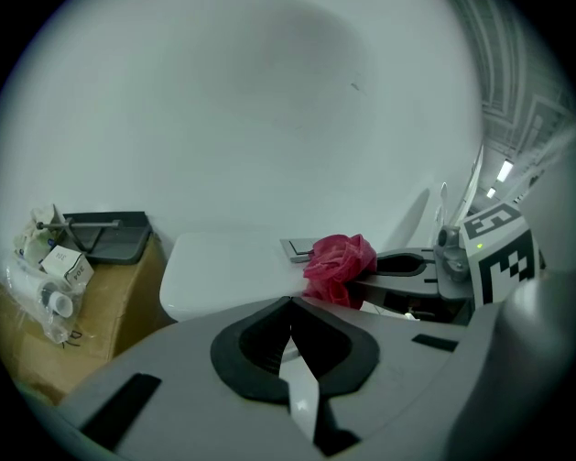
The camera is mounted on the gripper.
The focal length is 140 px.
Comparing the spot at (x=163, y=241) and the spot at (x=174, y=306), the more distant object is the spot at (x=163, y=241).
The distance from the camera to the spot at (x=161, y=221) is 0.24 metres.
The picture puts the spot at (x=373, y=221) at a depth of 0.49 metres.
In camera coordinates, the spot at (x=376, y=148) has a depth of 0.32 metres.
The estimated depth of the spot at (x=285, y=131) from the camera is 0.23 metres.
